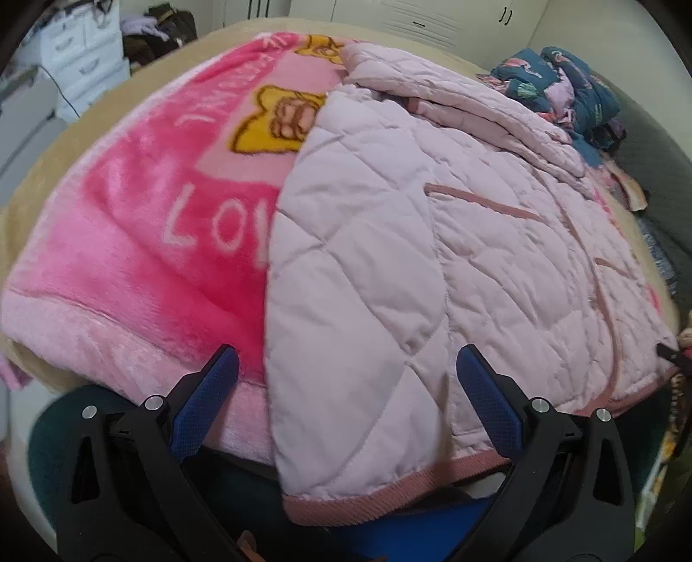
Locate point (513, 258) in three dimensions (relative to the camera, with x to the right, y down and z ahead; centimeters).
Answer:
(11.4, -1.2, 15.6)

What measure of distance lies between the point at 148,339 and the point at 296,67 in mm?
471

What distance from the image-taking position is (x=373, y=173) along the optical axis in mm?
175

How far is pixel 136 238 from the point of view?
12.9 cm

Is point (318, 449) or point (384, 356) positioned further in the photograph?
point (384, 356)

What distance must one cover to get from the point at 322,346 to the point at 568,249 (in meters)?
0.254

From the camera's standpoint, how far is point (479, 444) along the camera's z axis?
10.7 cm

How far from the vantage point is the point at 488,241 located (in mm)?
159

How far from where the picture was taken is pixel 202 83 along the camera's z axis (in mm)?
269

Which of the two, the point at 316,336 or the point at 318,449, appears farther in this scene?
the point at 316,336

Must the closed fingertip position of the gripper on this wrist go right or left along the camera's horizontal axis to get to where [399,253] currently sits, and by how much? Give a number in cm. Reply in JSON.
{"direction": "right", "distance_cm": 2.9}

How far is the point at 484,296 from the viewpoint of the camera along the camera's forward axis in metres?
0.138

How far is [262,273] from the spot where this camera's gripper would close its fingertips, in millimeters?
60

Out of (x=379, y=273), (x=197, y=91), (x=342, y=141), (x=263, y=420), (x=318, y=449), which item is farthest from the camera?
(x=197, y=91)

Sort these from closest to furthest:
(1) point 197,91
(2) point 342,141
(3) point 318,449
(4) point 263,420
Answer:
(3) point 318,449 < (4) point 263,420 < (2) point 342,141 < (1) point 197,91

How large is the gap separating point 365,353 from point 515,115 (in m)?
0.391

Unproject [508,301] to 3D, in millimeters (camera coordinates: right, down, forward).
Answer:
(98, 15, 139)

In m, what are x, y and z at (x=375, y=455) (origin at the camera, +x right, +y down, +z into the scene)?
(0.011, 0.064, 0.079)

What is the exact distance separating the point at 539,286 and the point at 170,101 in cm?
43.3

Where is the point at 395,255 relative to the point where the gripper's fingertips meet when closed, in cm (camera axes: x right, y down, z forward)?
(2.6, -4.5, 0.7)

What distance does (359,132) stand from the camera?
20.2 centimetres

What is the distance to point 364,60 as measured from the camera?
278mm

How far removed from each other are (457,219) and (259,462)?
0.177 meters

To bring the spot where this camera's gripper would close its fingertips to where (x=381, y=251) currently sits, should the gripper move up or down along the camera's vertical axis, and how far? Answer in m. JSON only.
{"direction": "up", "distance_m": 0.047}

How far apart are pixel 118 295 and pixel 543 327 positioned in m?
0.253

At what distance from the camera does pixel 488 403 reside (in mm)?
78
